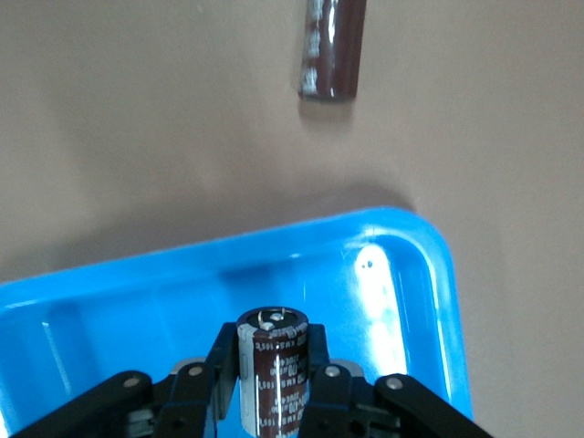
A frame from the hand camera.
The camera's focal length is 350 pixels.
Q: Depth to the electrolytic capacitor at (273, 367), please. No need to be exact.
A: around 14cm
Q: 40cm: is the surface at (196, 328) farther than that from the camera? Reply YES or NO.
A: NO
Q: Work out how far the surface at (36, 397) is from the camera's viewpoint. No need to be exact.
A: around 21cm
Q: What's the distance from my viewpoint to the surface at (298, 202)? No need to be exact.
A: around 20cm
